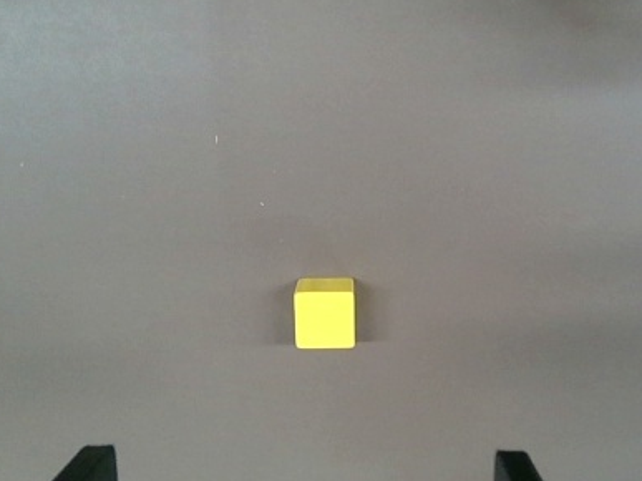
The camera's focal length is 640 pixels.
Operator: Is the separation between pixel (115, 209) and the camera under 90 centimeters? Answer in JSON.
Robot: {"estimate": true}
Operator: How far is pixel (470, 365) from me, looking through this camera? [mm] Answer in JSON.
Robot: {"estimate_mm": 590}
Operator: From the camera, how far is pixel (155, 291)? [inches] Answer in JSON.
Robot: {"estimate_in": 23.4}
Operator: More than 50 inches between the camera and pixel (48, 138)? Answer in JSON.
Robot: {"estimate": false}
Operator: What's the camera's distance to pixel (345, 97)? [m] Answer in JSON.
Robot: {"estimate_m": 0.548}
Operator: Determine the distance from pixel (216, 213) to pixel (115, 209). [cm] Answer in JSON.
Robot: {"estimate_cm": 9.0}
